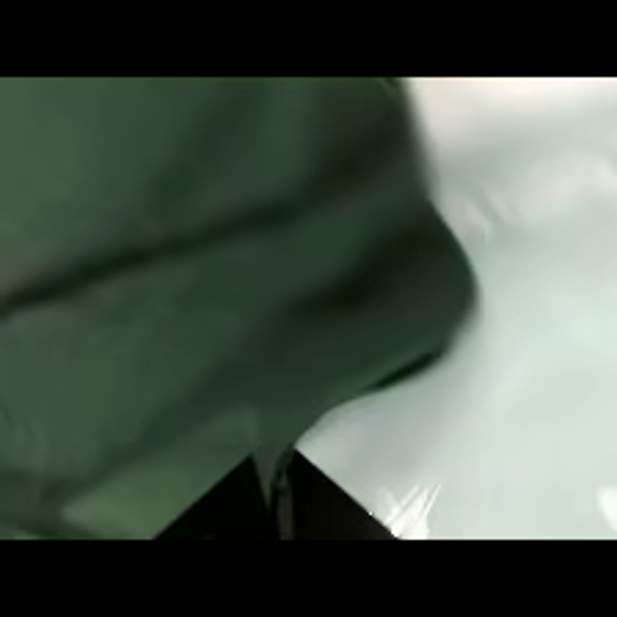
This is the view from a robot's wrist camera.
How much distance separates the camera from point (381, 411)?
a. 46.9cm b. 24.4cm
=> b
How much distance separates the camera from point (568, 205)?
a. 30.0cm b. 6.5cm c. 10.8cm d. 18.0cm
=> d
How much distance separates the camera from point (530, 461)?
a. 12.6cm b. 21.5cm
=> b
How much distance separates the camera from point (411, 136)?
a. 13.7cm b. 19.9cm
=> b
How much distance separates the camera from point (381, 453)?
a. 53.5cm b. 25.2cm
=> b
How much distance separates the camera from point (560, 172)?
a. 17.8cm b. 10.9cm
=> a
